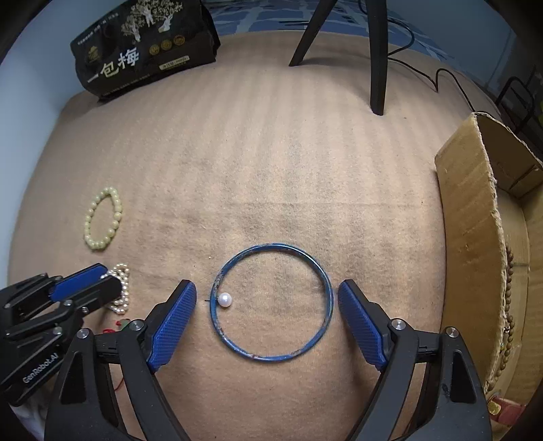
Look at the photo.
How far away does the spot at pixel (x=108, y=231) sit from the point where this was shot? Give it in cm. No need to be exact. 14 centimetres
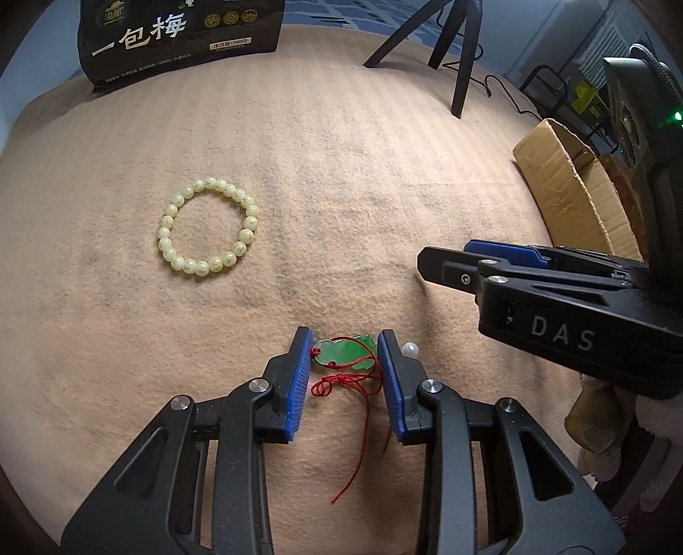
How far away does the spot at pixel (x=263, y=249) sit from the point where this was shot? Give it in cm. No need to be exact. 13 centimetres
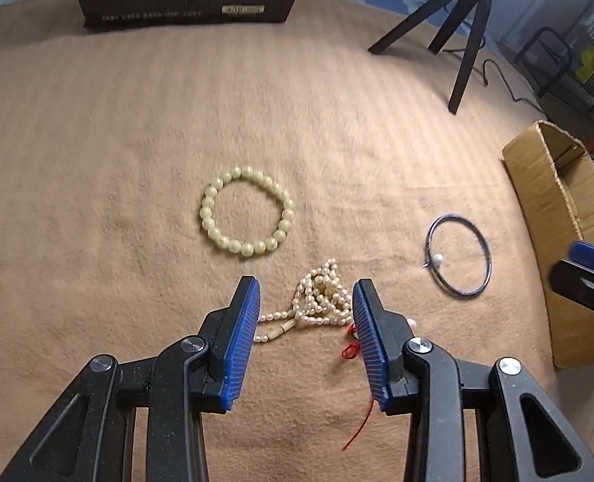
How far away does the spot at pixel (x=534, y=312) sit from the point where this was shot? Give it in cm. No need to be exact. 22 centimetres
